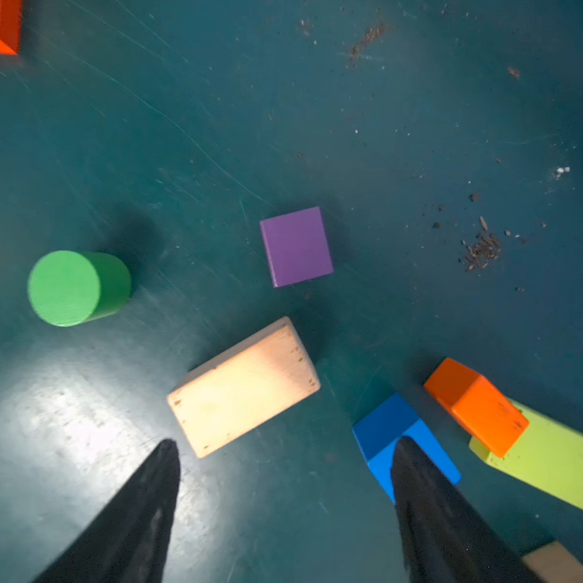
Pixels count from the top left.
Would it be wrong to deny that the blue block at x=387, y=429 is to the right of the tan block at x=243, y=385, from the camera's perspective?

yes

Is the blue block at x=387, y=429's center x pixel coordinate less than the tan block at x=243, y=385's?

no

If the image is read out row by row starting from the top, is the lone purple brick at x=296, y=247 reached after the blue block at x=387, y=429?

no

